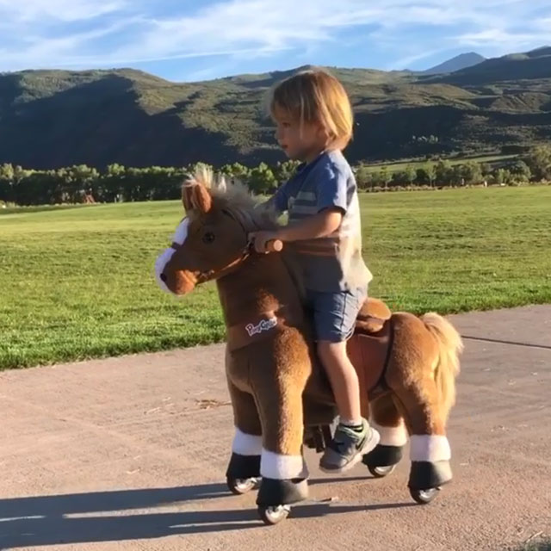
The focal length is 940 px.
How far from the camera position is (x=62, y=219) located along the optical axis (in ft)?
123

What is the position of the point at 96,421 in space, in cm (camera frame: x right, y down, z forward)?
(-105, 86, 552)

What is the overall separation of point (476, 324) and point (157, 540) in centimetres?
546

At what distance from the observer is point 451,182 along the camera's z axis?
5706cm

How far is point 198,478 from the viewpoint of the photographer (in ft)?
15.0

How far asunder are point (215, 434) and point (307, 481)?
90cm

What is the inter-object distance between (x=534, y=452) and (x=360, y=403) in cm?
125

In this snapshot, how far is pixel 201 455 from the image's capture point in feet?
16.1

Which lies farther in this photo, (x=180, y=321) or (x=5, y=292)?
(x=5, y=292)

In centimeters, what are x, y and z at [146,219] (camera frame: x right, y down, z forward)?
(-472, -204, 3450)

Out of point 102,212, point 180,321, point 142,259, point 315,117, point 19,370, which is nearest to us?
point 315,117

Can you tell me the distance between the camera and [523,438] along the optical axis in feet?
16.7

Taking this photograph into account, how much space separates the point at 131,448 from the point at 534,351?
12.0 feet

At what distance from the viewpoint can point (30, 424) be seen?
5.45m

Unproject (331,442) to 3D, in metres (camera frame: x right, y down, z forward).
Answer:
(0.25, 0.74, 4.18)

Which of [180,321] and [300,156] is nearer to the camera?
[300,156]

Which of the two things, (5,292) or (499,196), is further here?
(499,196)

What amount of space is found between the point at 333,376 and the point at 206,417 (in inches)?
70.1

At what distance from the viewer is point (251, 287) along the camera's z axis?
159 inches

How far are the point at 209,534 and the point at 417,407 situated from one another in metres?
1.07

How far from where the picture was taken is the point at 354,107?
439 cm

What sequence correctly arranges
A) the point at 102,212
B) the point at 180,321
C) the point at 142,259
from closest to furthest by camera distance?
the point at 180,321 → the point at 142,259 → the point at 102,212

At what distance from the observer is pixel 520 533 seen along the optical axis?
3811 millimetres
